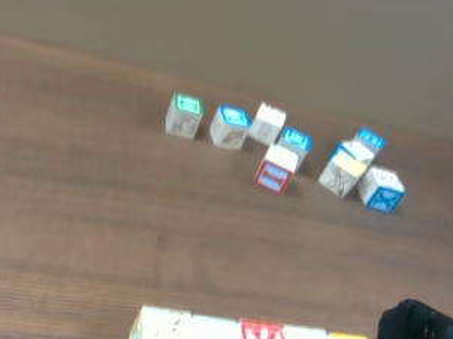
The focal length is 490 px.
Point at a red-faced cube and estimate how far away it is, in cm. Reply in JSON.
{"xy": [278, 166], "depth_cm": 45.5}
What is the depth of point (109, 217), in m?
0.372
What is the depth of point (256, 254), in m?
0.387
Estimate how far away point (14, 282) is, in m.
0.300
